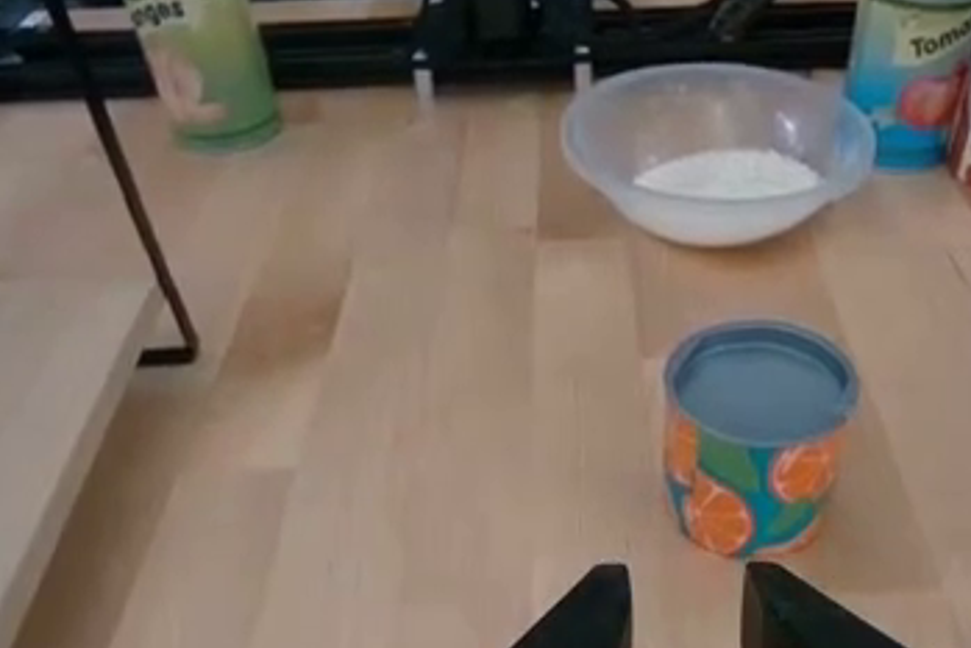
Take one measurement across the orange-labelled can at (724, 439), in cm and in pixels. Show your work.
True span ~ 5.7 cm
Endpoints: (663, 439), (838, 439)
Span in pixels = 838 - 663 = 175 px
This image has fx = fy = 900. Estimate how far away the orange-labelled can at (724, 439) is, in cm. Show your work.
Distance from the camera = focal length * true span / span in pixels = 900 * 5.7 / 175 = 29.3 cm
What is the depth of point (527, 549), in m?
0.324
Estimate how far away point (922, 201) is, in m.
0.491
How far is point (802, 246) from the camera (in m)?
0.461
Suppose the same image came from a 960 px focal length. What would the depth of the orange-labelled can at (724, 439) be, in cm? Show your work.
Distance from the camera = focal length * true span / span in pixels = 960 * 5.7 / 175 = 31.3 cm
